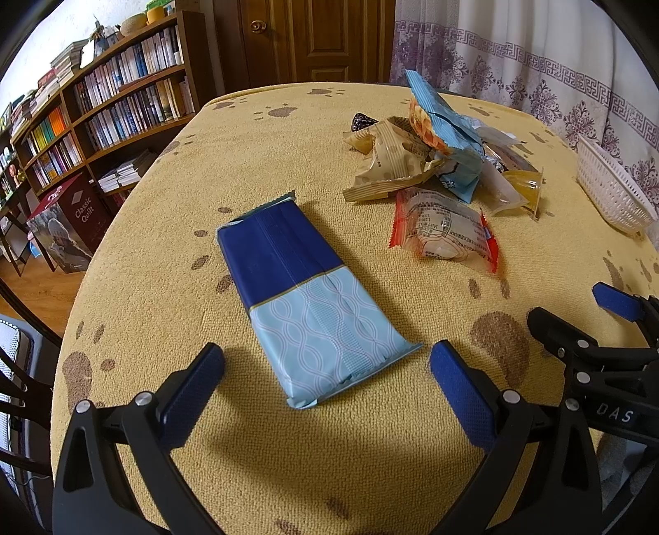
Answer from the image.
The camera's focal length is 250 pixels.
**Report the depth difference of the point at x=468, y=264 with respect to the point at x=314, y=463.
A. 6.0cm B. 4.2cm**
A

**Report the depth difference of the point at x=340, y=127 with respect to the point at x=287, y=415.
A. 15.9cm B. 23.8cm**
A

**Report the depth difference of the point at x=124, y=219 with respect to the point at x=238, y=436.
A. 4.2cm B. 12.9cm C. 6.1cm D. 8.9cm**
D

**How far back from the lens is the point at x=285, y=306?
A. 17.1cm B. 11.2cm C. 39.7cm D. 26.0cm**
B

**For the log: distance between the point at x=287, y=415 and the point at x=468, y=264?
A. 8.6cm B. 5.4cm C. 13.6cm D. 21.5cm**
C

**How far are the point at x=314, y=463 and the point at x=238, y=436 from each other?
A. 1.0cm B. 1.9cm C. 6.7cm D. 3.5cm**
D

